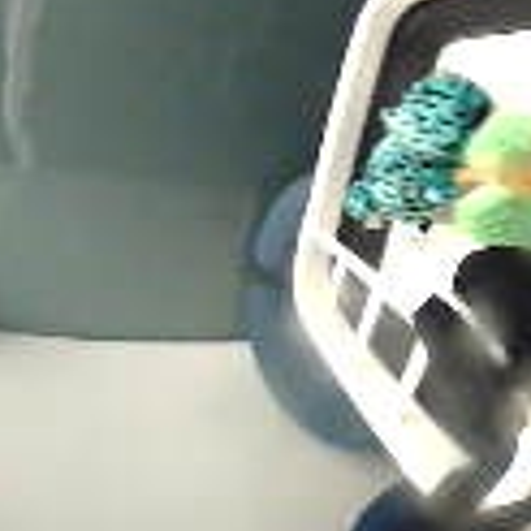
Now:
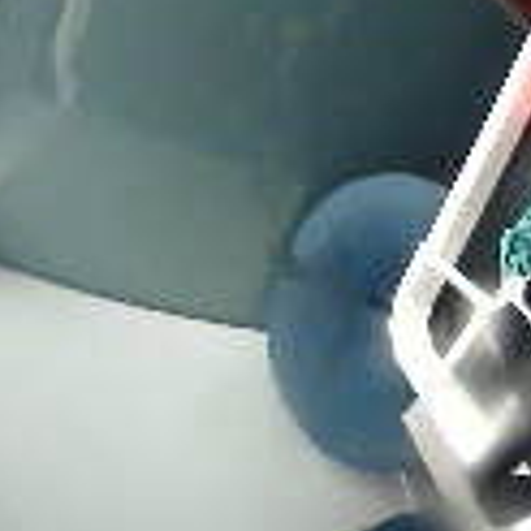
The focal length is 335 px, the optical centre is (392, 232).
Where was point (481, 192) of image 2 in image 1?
[342, 160]
